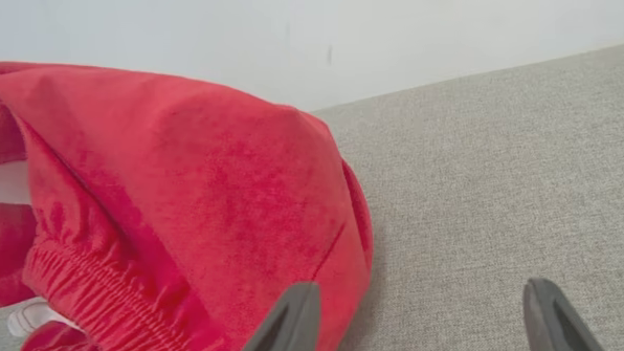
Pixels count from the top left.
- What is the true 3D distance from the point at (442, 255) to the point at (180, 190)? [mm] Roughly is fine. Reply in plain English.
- The point at (180, 190) lies at a distance from the point at (442, 255) of about 112 millimeters.
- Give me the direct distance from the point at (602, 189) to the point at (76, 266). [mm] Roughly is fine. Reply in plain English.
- The distance of the point at (602, 189) from the point at (76, 266) is about 214 millimeters.
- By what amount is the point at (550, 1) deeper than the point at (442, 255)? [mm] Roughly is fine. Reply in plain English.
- The extra depth of the point at (550, 1) over the point at (442, 255) is 296 millimeters.
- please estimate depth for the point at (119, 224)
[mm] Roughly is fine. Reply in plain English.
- Relative to the camera, the point at (119, 224) sits at a depth of 188 millimeters.
